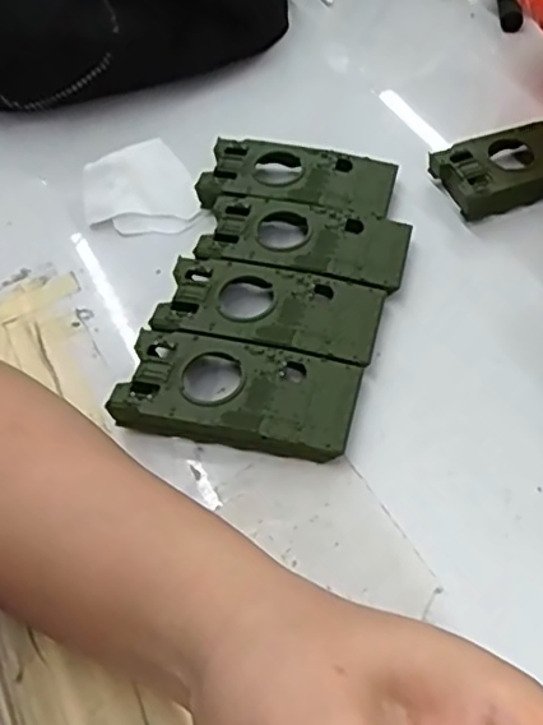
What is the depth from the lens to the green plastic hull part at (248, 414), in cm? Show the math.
Edges: (113, 388), (350, 430)
Physical size across the view: about 10.8 cm
Apparent size = sqrt((350 - 113)^2 + (430 - 388)^2) = 241 px
Focal length: about 720 px
Distance = focal length * physical size / apparent size = 720 * 10.8 / 241 = 32.3 cm
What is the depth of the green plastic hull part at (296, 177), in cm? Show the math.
Edges: (202, 173), (394, 183)
Physical size across the view: about 10.8 cm
Apparent size = sqrt((394 - 202)^2 + (183 - 173)^2) = 192 px
Distance = focal length * physical size / apparent size = 720 * 10.8 / 192 = 40.5 cm
